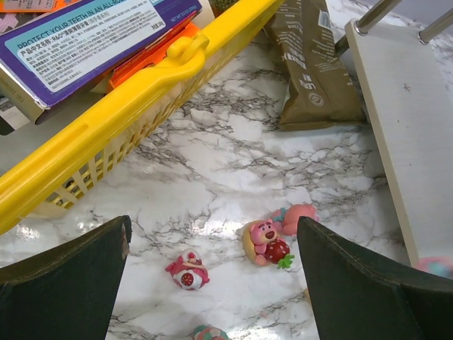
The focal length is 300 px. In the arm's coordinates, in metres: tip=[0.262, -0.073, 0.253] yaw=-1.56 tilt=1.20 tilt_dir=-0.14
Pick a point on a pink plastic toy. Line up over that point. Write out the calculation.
Pink plastic toy: at (188, 271)
Where the gripper would land: (151, 255)
Offset right in the image ≈ 0.034 m
Offset up in the image ≈ -0.019 m
Image right, in the arm's axes = (cos(yaw), sin(yaw)) = (cos(-1.56), sin(-1.56)) = (0.011, -1.000)
Image up, in the arm's axes = (-sin(yaw), cos(yaw)) = (1.000, 0.011)
Move = offset right × image right + offset up × image up = 0.034 × (0.011, -1.000) + (-0.019) × (1.000, 0.011) = (-0.019, -0.034) m
Target = tip + move = (0.262, -0.073) + (-0.019, -0.034) = (0.243, -0.107) m
Length of the move = √((-0.019)² + (-0.034)²) = 0.039 m
Lined up before moving (within 0.02 m)? 0.039 ≥ 0.02, so no
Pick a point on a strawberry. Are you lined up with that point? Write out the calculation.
Strawberry: at (278, 250)
Where the gripper would land: (151, 255)
Offset right in the image ≈ 0.146 m
Offset up in the image ≈ 0.006 m
Image right, in the arm's axes = (cos(yaw), sin(yaw)) = (cos(-1.56), sin(-1.56)) = (0.011, -1.000)
Image up, in the arm's axes = (-sin(yaw), cos(yaw)) = (1.000, 0.011)
Move = offset right × image right + offset up × image up = 0.146 × (0.011, -1.000) + 0.006 × (1.000, 0.011) = (0.008, -0.146) m
Target = tip + move = (0.262, -0.073) + (0.008, -0.146) = (0.270, -0.219) m
Length of the move = √(0.008² + (-0.146)²) = 0.146 m
Lined up (within 0.02 m)? 0.146 ≥ 0.02, so no
